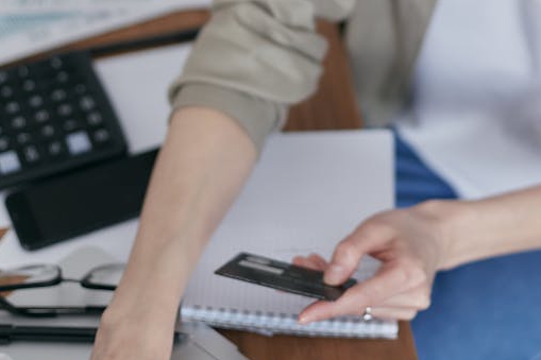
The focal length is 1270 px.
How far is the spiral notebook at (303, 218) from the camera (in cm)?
91.1
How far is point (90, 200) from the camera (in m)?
0.927
